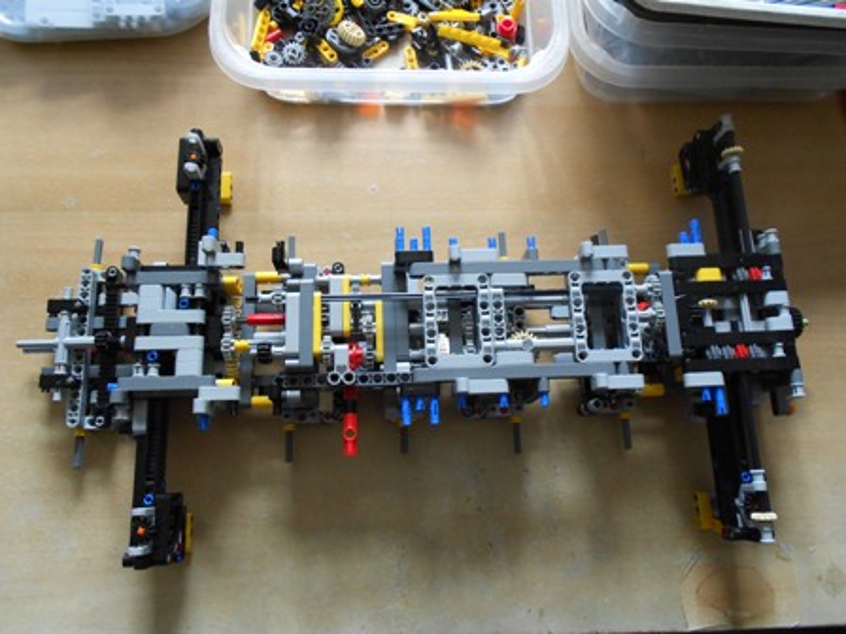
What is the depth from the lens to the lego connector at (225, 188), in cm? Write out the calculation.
Edges: (227, 170), (226, 206)
Real size across the view ≈ 2.5 cm
Apparent size = sqrt((227 - 226)^2 + (206 - 170)^2) = 36 px
Focal length ≈ 630 px
Distance = focal length * real size / apparent size = 630 * 2.5 / 36 = 43.8 cm
